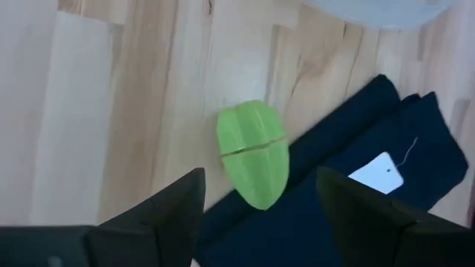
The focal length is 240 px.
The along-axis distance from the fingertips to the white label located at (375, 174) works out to 0.09m.
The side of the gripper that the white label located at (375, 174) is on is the right.
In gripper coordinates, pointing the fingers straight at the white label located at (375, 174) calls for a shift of 0.11m to the right and 0.05m down.
